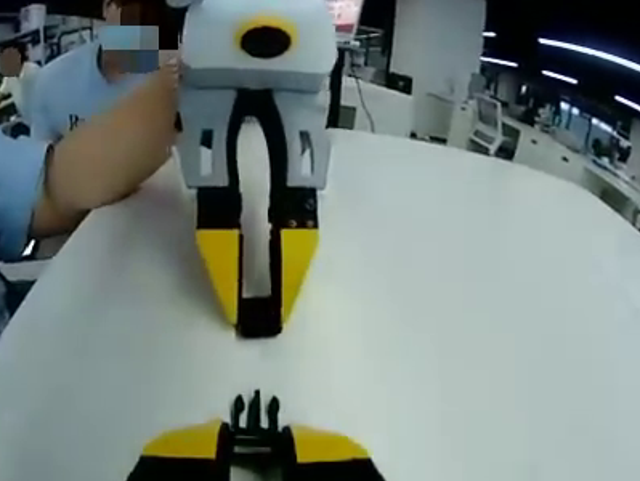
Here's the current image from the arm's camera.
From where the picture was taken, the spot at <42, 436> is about 8.7 centimetres away.
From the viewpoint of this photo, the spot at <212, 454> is 7.6 centimetres away.
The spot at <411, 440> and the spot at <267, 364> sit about 7.7 centimetres from each other.
